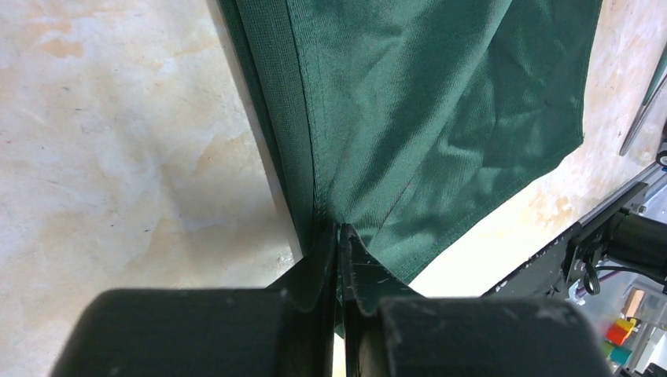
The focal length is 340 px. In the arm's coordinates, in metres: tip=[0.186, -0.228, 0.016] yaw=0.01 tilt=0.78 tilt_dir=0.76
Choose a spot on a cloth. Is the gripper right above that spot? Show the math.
Cloth: at (418, 93)
Spot straight below the gripper: (331, 227)
Offset right in the image ≈ 0.043 m
Offset up in the image ≈ 0.058 m
Image right, in the arm's axes = (cos(yaw), sin(yaw)) = (cos(0.01), sin(0.01)) = (1.000, 0.010)
Image up, in the arm's axes = (-sin(yaw), cos(yaw)) = (-0.010, 1.000)
Move = offset right * image right + offset up * image up = 0.043 * (1.000, 0.010) + 0.058 * (-0.010, 1.000) = (0.042, 0.058) m
Goal = tip + move = (0.186, -0.228) + (0.042, 0.058) = (0.228, -0.170) m
Length of the move = sqrt(0.042^2 + 0.058^2) = 0.072 m
Lined up (within 0.02 m)? 0.072 >= 0.02, so no
